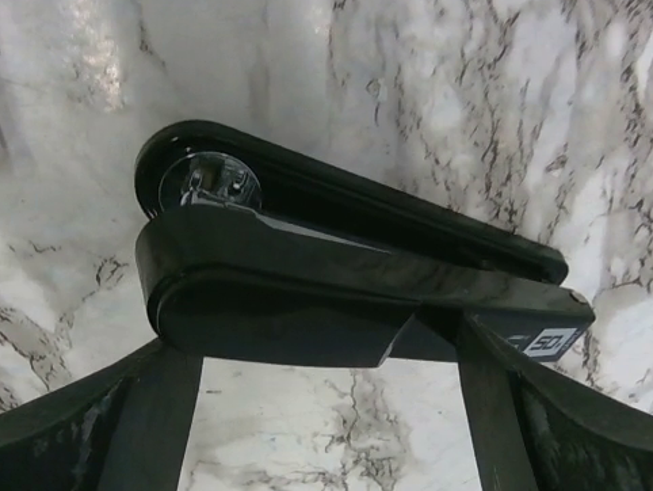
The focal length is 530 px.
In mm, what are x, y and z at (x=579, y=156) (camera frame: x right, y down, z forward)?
(84, -30, 173)

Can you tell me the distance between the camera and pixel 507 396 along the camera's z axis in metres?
0.099

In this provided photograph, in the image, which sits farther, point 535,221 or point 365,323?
point 535,221

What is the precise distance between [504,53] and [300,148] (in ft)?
0.211

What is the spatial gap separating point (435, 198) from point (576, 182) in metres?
0.051

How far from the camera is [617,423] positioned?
0.072 metres

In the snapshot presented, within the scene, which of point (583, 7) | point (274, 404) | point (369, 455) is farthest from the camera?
point (369, 455)

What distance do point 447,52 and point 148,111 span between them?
0.083 meters

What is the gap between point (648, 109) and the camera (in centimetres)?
16.6

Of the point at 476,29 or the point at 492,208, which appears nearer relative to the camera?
the point at 476,29

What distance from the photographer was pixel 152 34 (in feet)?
0.440

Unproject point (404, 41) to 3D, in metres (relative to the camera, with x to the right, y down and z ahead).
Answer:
(0.021, -0.055, 0.143)

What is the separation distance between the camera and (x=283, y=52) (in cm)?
14.1

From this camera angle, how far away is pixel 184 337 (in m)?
0.115

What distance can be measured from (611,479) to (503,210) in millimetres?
133

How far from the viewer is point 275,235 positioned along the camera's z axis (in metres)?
0.126

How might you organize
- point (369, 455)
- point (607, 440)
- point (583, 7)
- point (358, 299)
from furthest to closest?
point (369, 455)
point (583, 7)
point (358, 299)
point (607, 440)

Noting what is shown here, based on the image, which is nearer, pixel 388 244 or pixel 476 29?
pixel 476 29

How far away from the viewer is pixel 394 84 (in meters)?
0.150

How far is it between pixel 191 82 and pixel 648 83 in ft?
0.448

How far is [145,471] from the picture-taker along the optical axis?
10.7 centimetres

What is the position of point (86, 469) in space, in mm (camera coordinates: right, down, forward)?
(-38, 35, 83)

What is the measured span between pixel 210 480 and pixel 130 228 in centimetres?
14.9
